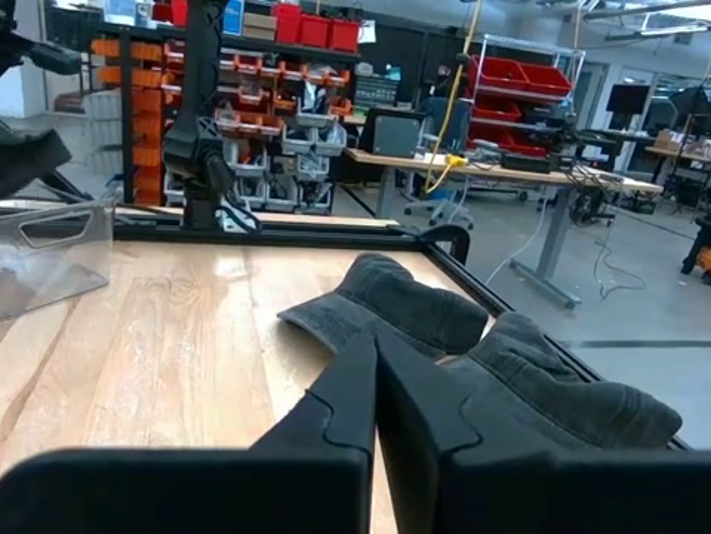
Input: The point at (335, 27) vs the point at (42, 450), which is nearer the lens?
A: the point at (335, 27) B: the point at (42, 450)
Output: B
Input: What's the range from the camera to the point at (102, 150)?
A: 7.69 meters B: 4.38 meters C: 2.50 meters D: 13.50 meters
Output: C
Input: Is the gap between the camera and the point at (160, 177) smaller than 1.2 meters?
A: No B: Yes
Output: A
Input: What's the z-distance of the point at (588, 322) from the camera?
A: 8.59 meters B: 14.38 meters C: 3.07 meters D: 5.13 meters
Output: C
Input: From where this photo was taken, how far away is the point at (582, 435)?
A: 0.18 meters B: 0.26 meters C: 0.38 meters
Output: C
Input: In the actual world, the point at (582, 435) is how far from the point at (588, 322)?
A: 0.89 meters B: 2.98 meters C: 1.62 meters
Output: B
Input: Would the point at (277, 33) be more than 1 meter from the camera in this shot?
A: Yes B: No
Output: A
